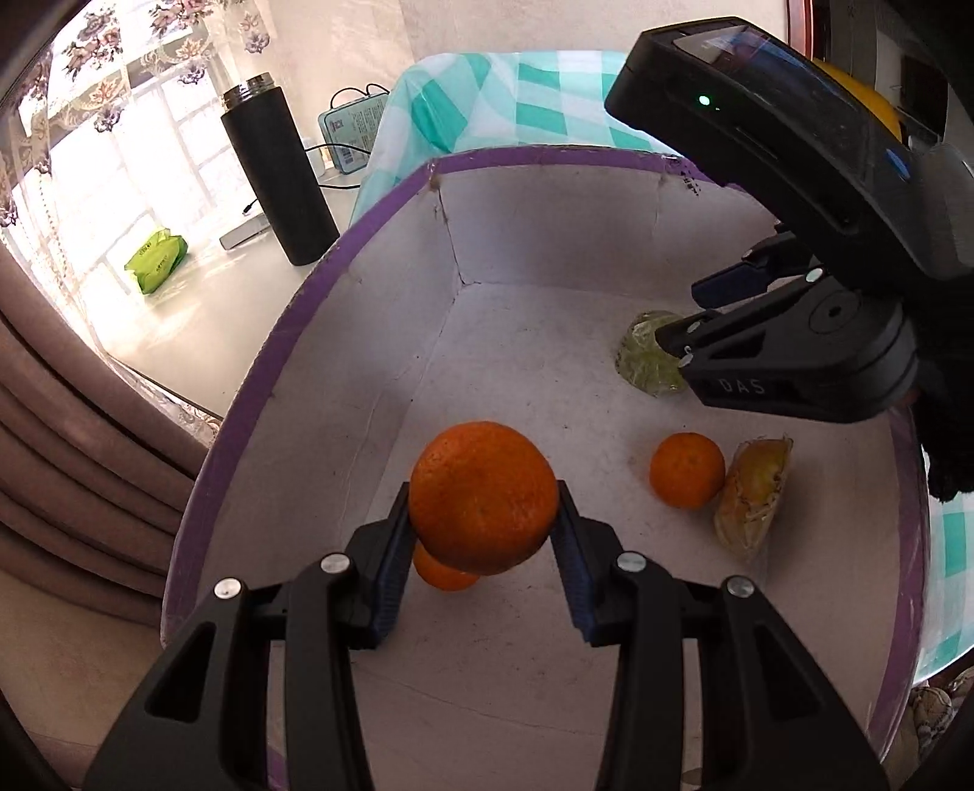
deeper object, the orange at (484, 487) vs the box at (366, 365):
box
